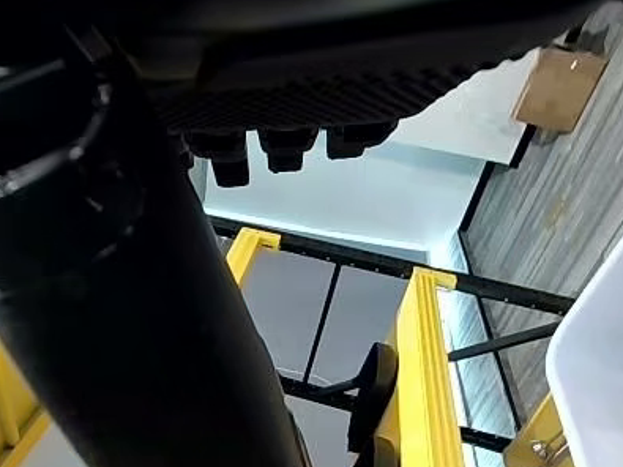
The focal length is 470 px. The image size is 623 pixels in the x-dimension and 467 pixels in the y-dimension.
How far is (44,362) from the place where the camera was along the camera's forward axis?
0.05m

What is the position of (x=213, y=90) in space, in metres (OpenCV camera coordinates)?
(-0.012, -0.018, 0.061)

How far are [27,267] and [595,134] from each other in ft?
6.64

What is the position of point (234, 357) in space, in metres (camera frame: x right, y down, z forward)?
(-0.011, 0.017, 0.065)

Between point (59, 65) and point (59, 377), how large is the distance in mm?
36

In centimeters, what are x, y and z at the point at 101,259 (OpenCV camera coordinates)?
(-2.4, 0.3, 5.3)

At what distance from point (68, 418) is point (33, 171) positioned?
33 mm

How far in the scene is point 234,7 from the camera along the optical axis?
0.05 m

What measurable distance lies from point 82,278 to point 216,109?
30 millimetres

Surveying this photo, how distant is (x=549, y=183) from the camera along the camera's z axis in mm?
2034

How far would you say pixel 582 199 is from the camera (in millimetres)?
1747

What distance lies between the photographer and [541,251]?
1.91 meters

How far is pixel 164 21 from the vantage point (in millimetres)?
51

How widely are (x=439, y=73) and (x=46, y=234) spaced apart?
0.05 m

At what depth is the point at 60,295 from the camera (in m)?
0.05

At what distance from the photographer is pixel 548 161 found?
211.5 cm

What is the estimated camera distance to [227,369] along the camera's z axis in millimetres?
64
